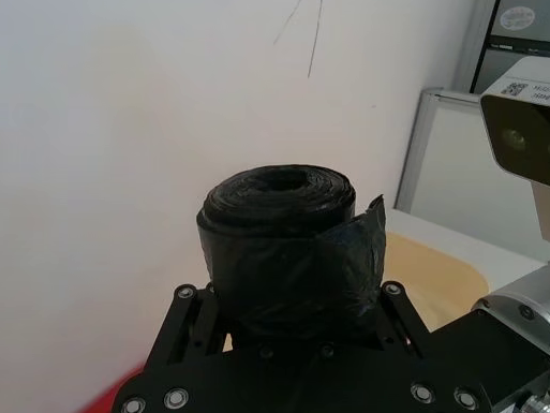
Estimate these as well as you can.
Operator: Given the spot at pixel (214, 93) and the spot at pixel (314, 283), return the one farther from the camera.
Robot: spot at pixel (214, 93)
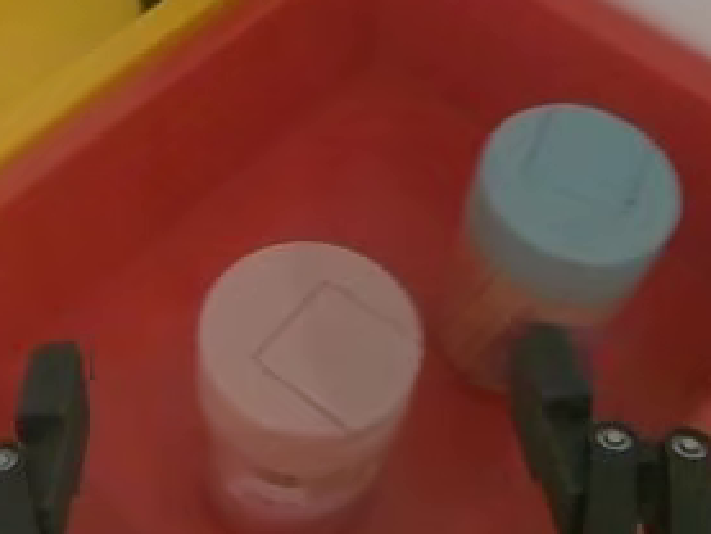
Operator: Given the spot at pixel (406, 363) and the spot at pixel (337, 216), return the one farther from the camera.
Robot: spot at pixel (337, 216)
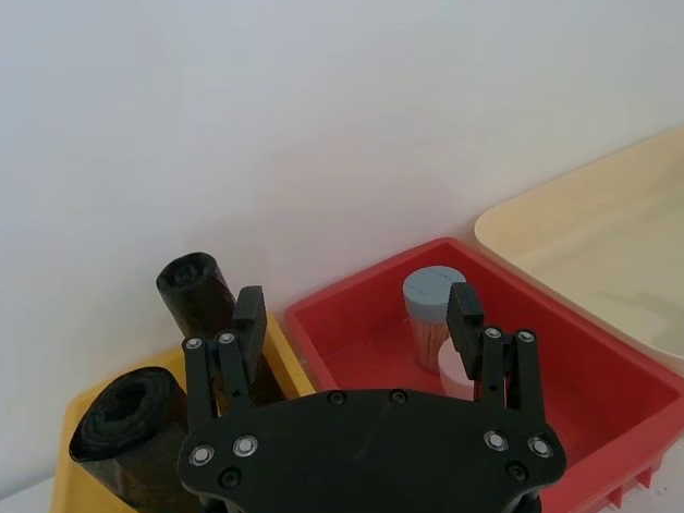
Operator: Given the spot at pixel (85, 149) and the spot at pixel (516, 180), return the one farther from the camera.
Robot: spot at pixel (516, 180)
